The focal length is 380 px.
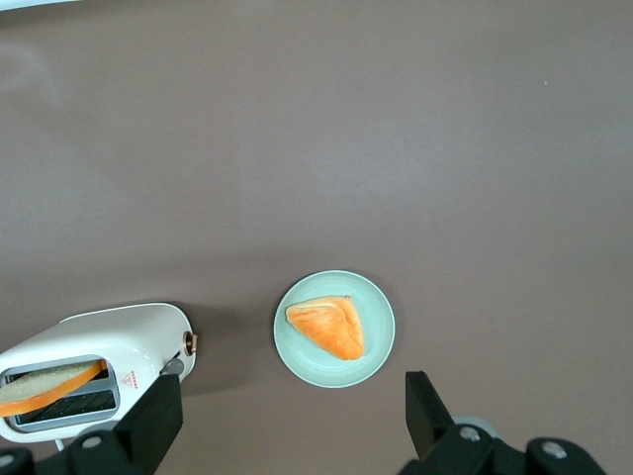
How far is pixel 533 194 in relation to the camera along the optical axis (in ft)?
2.092

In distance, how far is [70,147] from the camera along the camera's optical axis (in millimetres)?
613

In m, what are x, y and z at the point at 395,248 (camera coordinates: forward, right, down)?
(0.641, 0.124, 0.018)

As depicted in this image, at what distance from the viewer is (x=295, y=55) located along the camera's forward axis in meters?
0.608

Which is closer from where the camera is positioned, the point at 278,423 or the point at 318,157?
the point at 318,157

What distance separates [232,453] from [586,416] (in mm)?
634

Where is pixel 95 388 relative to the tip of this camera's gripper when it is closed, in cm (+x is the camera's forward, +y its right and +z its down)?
(33.6, -28.4, 14.2)

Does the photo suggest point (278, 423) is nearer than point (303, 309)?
No

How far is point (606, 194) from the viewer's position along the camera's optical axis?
0.641 meters

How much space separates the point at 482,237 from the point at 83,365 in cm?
62.3

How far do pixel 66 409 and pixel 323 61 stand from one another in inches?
24.52

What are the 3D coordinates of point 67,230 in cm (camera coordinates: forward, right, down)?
(62.5, -41.9, -1.4)

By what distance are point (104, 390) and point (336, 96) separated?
541 mm

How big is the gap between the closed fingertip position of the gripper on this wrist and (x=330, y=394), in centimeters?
55.2

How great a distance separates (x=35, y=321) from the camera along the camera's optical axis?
0.638 m

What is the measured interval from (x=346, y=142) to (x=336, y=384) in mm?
403

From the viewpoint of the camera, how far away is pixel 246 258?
636mm

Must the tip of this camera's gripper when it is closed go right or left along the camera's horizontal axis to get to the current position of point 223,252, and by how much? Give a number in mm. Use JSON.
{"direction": "left", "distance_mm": 153}

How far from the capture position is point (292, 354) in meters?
0.640

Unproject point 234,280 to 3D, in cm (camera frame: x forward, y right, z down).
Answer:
(63.9, -14.4, 7.1)

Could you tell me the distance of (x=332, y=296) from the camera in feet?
2.071

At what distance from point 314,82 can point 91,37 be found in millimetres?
359

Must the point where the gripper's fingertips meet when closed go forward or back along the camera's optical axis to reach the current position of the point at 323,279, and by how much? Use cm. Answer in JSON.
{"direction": "forward", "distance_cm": 47.7}

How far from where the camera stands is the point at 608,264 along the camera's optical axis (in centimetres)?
65.2
